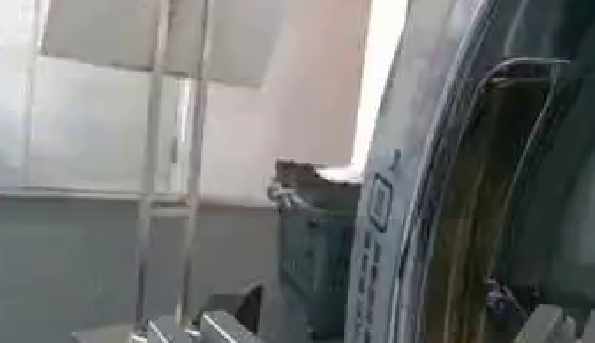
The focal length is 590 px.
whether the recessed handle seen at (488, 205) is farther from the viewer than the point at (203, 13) no
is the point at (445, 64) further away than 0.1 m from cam yes
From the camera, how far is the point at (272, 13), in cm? 153.5 cm
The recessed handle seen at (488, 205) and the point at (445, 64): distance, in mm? 62 mm
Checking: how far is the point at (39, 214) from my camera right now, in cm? 263.6 cm
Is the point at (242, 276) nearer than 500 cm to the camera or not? yes
